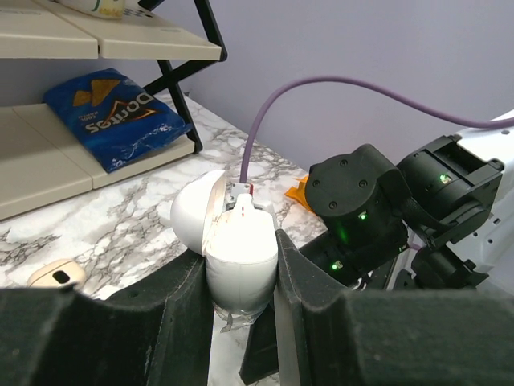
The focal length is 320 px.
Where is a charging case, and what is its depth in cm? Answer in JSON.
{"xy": [234, 239], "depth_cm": 10.3}
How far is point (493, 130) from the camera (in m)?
0.285
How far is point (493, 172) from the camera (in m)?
0.260
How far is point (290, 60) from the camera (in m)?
0.782
